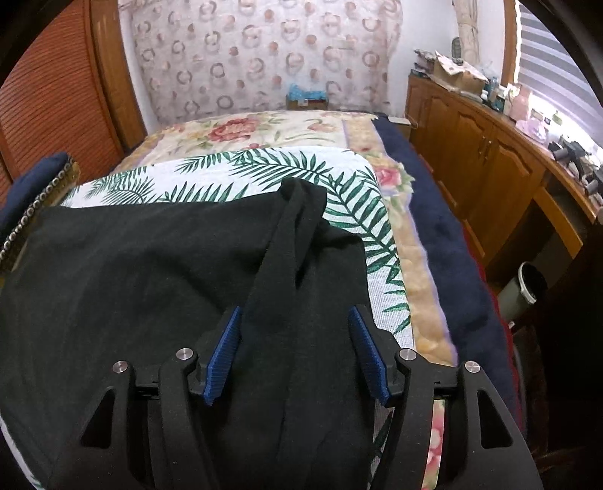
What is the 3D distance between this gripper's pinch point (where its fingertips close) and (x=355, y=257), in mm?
51

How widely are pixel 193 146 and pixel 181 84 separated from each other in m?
1.198

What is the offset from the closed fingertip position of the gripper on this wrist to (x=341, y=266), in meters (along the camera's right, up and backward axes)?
(0.027, 0.026, -0.009)

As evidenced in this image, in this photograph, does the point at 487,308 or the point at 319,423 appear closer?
the point at 319,423

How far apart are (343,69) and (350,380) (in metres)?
2.017

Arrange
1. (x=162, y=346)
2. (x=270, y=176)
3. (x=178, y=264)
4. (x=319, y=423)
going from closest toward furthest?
1. (x=319, y=423)
2. (x=162, y=346)
3. (x=178, y=264)
4. (x=270, y=176)

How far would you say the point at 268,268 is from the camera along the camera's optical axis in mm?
117

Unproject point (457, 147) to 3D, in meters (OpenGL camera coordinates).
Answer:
(0.944, 0.592, -1.011)

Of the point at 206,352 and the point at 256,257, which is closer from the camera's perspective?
the point at 206,352

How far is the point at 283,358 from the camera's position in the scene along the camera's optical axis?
0.095m

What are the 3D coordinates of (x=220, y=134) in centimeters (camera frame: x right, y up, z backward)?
(-37.1, 56.9, -100.7)

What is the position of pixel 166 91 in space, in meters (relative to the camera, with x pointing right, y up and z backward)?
(-1.166, 1.429, -1.496)

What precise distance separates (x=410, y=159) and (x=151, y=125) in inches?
89.56

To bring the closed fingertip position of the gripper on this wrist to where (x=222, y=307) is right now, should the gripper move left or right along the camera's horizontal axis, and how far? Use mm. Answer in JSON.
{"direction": "left", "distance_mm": 41}

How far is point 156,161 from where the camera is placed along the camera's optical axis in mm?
889

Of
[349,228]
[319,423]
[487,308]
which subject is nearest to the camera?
[319,423]

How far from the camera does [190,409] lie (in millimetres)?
49

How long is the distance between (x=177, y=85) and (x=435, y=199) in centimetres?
213.9

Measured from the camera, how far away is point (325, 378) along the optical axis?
3.58 inches

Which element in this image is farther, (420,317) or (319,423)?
(420,317)

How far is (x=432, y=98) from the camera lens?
1.150m

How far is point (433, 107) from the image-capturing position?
46.11 inches

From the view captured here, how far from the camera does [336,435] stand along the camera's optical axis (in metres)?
0.074

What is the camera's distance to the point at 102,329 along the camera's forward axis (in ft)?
0.336

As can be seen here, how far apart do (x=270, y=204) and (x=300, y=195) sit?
0.021 meters

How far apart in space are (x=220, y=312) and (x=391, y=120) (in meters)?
2.043

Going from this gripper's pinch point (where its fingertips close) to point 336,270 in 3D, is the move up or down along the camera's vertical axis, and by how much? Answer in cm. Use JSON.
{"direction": "up", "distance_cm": 2.4}
